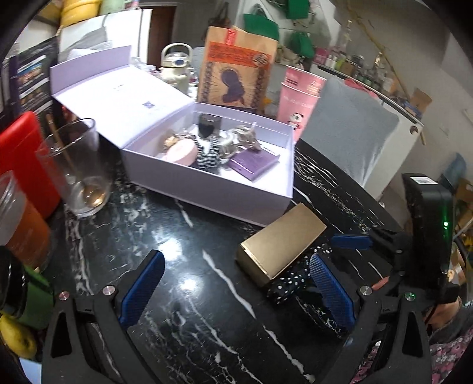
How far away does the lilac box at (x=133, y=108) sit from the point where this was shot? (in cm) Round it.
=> 24
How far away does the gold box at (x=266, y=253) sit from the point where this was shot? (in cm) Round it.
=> 16
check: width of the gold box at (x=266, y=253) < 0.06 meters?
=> yes
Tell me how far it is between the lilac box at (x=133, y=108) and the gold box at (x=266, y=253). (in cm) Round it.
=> 29
